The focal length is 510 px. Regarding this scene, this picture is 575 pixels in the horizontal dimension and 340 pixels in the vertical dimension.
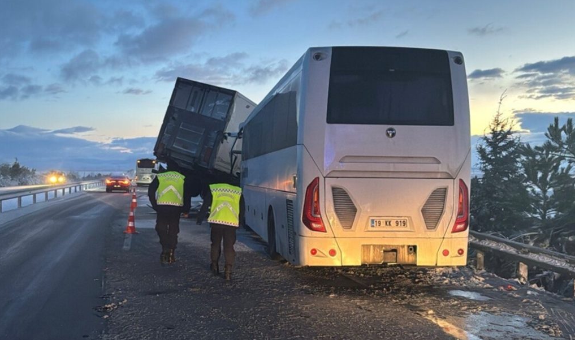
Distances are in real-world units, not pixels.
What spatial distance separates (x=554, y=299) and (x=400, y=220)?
243 cm

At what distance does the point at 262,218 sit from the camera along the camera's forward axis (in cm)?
1106

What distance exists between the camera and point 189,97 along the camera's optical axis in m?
17.7

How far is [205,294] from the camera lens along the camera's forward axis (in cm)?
723

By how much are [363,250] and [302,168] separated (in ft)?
4.80

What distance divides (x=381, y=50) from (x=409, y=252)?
2.93 metres

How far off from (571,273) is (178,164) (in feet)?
46.1

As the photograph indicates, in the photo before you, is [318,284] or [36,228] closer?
[318,284]

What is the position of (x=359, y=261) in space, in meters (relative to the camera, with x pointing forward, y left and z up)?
(7.28, -1.02, -1.29)

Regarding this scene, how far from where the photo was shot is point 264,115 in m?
11.2

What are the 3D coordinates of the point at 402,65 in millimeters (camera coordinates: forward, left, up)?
(7441, -1650, 1505)

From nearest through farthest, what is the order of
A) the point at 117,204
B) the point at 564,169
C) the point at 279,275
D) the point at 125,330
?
the point at 125,330 < the point at 279,275 < the point at 564,169 < the point at 117,204

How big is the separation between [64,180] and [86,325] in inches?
2447

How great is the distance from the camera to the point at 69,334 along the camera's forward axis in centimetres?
533

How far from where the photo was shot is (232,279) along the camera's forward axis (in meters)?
8.27

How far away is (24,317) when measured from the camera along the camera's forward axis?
19.6 feet

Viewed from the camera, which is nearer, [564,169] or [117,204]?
[564,169]

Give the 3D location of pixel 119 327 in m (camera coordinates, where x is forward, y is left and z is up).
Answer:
(5.56, 1.83, -1.71)

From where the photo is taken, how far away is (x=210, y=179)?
19210 mm

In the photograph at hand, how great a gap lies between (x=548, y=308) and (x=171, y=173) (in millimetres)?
6521

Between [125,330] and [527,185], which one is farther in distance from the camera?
[527,185]

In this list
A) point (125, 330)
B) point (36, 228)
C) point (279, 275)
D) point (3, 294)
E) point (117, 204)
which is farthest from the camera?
point (117, 204)

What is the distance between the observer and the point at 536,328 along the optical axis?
5761 mm
